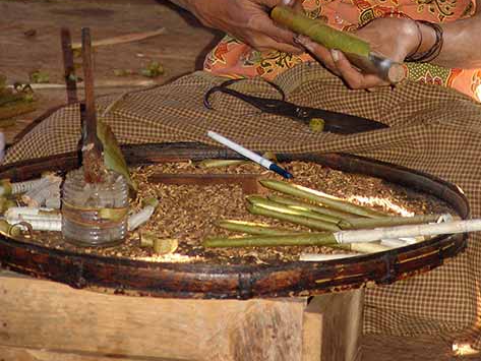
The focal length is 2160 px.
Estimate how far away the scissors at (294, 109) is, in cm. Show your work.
Edges: (208, 88), (386, 125)
True size parallel to the image plane ≈ 34.8 cm
Size in pixels = √((386 − 208)² + (125 − 88)²) = 182 px
Depth = focal length × true size ÷ size in pixels = 2160 × 34.8 ÷ 182 = 413.0 cm
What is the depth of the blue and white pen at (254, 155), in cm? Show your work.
Edges: (207, 133), (292, 177)
True size parallel to the image plane ≈ 16.3 cm
Size in pixels = √((292 − 207)² + (177 − 133)²) = 96 px
Depth = focal length × true size ÷ size in pixels = 2160 × 16.3 ÷ 96 = 366.8 cm
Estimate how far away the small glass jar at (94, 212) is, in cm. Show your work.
Edges: (81, 168), (81, 245)
True size parallel to the image plane ≈ 11.1 cm
Size in pixels = 245 − 168 = 77 px
Depth = focal length × true size ÷ size in pixels = 2160 × 11.1 ÷ 77 = 311.4 cm
